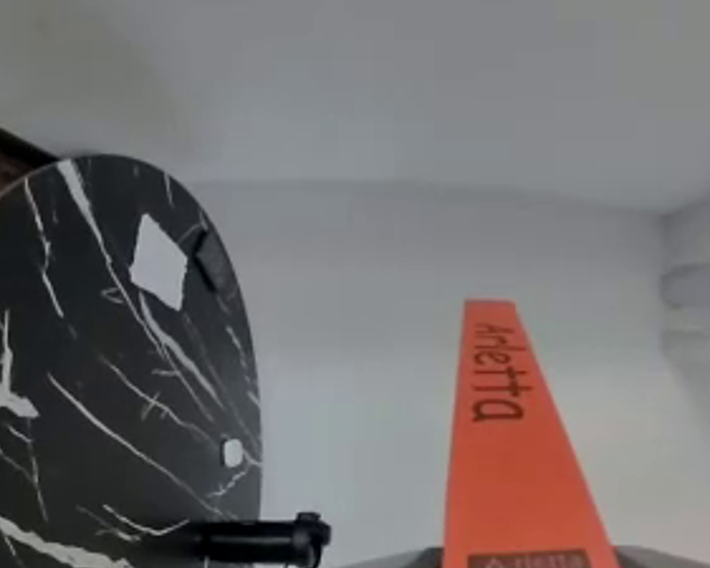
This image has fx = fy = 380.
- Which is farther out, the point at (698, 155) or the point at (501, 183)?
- The point at (501, 183).
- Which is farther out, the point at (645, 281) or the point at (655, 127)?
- The point at (645, 281).
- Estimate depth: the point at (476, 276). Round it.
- 115cm.
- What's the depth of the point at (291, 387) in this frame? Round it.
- 115cm.
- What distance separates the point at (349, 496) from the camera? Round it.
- 109cm.
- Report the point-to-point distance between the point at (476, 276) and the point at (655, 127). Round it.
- 66cm.
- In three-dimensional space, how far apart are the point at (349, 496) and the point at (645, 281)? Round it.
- 126cm.
